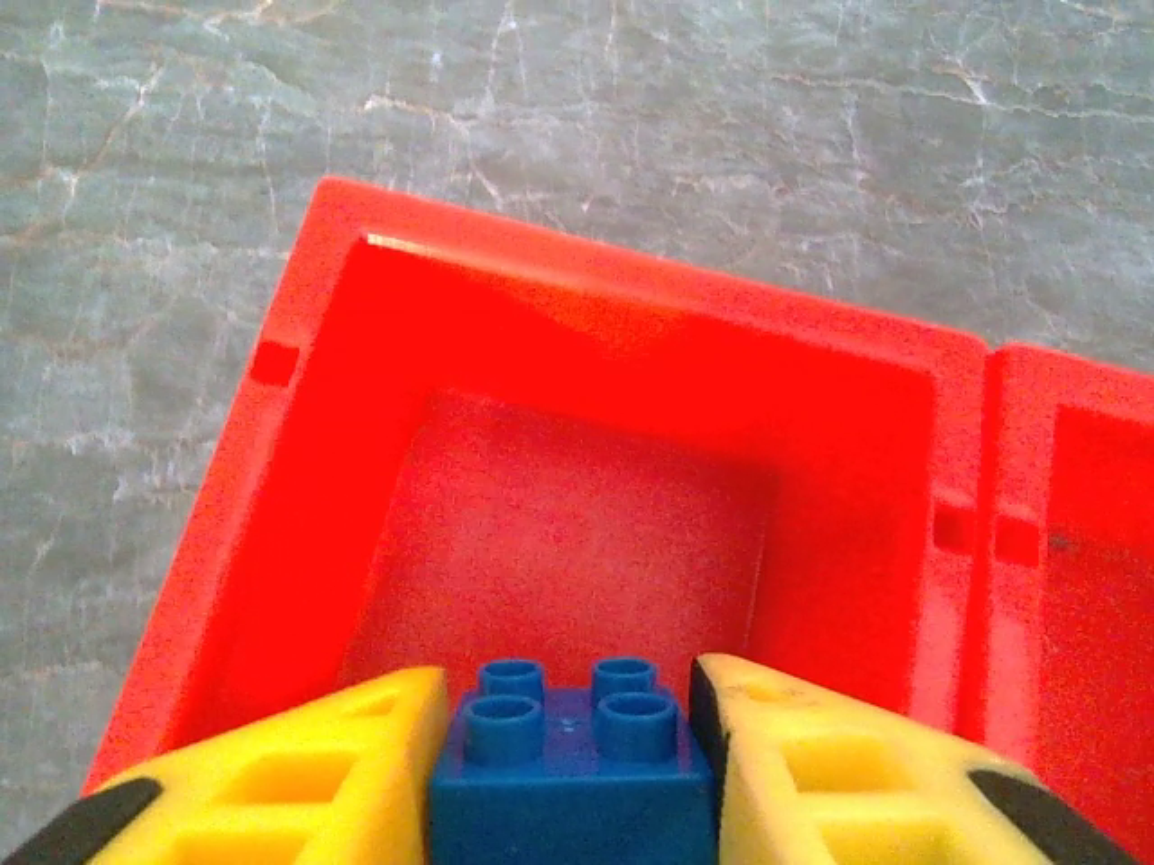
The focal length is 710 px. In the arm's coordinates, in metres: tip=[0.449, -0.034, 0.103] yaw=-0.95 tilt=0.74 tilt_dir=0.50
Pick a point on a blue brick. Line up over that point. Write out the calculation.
Blue brick: at (567, 784)
Spot straight below the gripper: (577, 696)
Error right in the image ≈ -0.003 m
Error up in the image ≈ -0.008 m
Image right, in the arm's axes = (cos(yaw), sin(yaw)) = (cos(-0.95), sin(-0.95)) = (0.582, -0.813)
Image up, in the arm's axes = (-sin(yaw), cos(yaw)) = (0.813, 0.582)
Move = error right × image right + error up × image up = -0.003 × (0.582, -0.813) + (-0.008) × (0.813, 0.582) = (-0.008, -0.002) m
New position = tip + move = (0.449, -0.034) + (-0.008, -0.002) = (0.441, -0.036) m
Distance to move = √((-0.008)² + (-0.002)²) = 0.008 m
Lined up before moving (within 0.02 m)? 0.008 < 0.02, so yes
